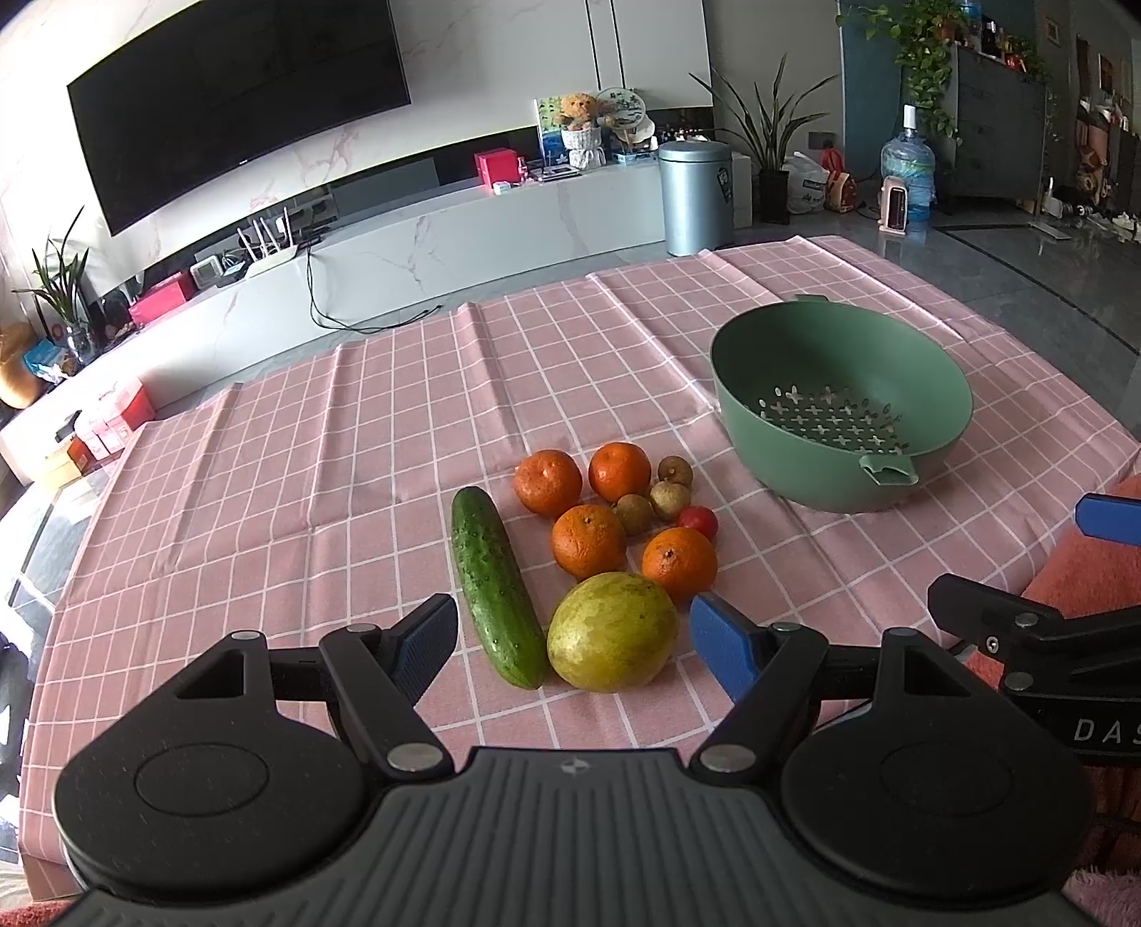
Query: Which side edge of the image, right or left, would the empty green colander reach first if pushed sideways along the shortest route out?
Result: right
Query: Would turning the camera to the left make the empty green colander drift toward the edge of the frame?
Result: yes
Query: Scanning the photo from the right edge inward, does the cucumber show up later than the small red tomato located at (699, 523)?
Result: yes
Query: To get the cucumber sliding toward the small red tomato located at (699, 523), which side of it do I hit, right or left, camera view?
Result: left
